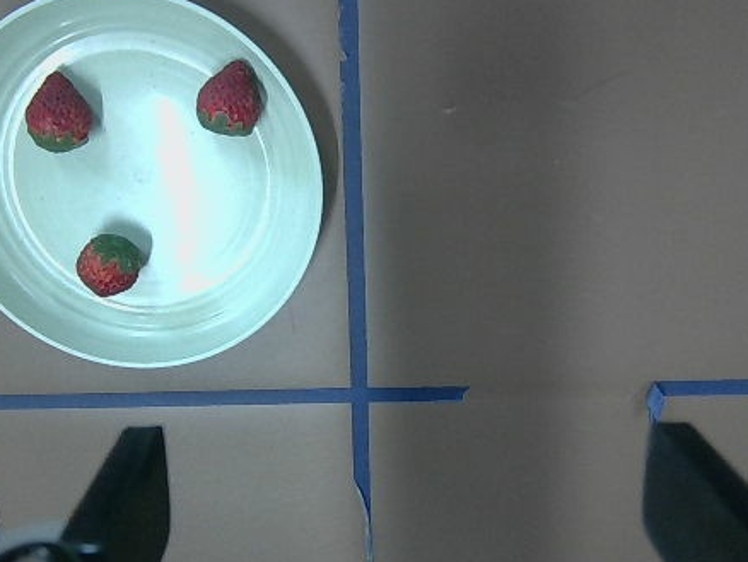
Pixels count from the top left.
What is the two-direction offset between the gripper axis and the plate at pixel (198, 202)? 9.5cm to the left and 1.0cm up should do it.
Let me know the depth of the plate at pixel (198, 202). The depth is 42.3cm.
